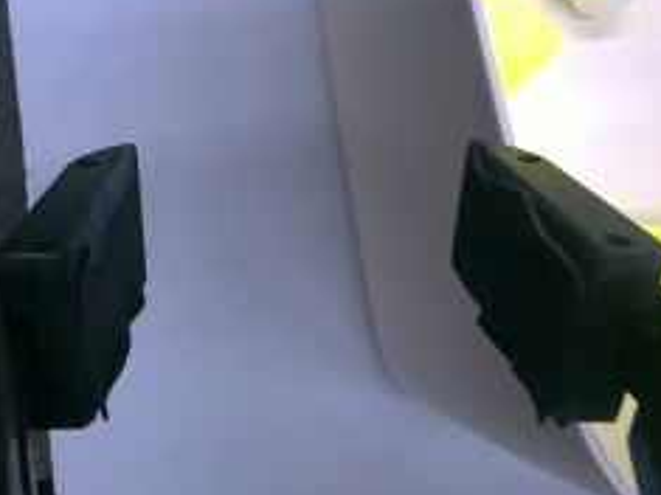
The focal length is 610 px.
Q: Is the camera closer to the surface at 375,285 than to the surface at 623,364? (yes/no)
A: No.
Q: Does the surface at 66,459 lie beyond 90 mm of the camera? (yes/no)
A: Yes.
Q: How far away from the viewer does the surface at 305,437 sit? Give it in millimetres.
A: 240 mm.
